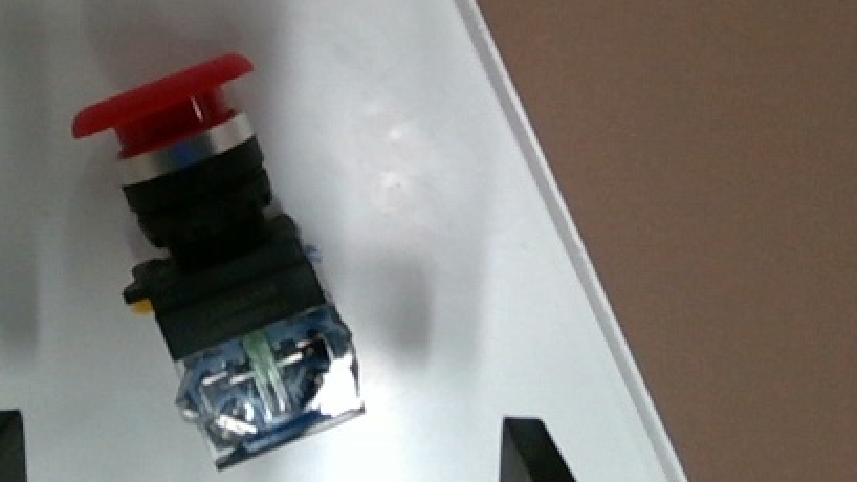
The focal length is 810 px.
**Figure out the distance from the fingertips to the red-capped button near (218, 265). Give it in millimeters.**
37 mm.

